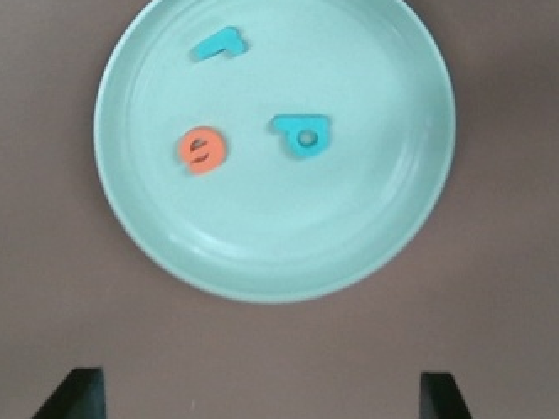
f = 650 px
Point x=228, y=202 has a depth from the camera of 0.390m.
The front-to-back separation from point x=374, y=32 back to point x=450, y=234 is 0.060m.
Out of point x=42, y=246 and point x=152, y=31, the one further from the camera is point x=42, y=246.
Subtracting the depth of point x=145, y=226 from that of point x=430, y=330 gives 0.065m.
